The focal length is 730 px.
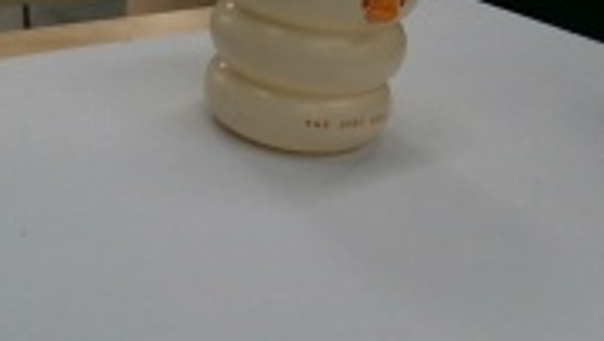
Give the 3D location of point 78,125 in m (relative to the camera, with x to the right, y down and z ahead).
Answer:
(-0.116, -0.023, 0.368)

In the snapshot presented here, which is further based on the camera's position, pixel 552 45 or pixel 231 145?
pixel 552 45

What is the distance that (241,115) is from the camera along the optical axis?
0.37m

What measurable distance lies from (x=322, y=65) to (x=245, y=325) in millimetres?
146

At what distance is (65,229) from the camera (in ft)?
0.94

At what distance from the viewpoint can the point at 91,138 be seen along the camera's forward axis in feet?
1.17

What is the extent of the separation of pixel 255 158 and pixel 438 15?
1.186 ft

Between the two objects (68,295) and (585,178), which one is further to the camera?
(585,178)

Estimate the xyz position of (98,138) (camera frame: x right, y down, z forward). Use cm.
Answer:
(-10.3, -1.6, 35.9)

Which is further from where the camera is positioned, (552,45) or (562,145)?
(552,45)

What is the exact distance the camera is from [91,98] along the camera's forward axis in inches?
15.79

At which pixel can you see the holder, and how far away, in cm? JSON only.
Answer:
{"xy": [312, 38], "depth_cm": 34.9}

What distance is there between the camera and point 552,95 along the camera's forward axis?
521 millimetres

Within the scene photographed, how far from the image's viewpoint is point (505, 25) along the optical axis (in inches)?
26.36

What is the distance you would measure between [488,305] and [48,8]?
2482mm

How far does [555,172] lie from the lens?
1.351 ft

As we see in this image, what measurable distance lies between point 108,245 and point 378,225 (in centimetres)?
12.1

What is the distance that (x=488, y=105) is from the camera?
1.595 feet
